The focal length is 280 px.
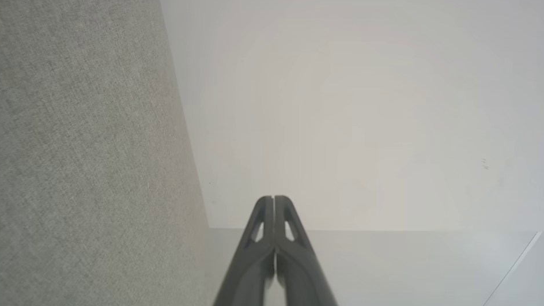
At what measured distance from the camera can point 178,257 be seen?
363 mm

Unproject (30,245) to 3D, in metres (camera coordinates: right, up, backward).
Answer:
(-0.130, -0.050, -0.146)

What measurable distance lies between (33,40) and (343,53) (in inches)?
17.25

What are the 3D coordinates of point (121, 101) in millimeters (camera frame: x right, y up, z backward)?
(-129, 44, -246)

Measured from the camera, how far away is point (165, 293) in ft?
1.009

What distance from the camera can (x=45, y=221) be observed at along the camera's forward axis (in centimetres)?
15.6

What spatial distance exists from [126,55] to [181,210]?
0.214 meters

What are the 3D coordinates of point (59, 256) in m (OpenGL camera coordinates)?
(-0.129, -0.062, -0.165)

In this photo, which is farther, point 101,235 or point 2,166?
point 101,235

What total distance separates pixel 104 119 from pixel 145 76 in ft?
0.321

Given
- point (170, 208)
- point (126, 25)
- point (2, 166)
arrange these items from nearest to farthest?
point (2, 166) < point (126, 25) < point (170, 208)

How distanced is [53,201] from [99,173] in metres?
0.045

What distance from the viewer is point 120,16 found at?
0.252m

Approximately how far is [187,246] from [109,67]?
10.52 inches

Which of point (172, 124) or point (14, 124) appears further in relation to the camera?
point (172, 124)

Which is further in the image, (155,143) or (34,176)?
(155,143)

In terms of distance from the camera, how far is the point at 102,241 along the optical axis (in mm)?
204

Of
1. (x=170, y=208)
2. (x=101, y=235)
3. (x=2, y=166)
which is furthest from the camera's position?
(x=170, y=208)

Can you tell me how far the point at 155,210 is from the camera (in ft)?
0.983

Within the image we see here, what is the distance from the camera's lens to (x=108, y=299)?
20.7 cm

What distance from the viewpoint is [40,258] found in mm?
151

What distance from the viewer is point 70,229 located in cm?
17.4

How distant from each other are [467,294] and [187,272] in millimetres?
880
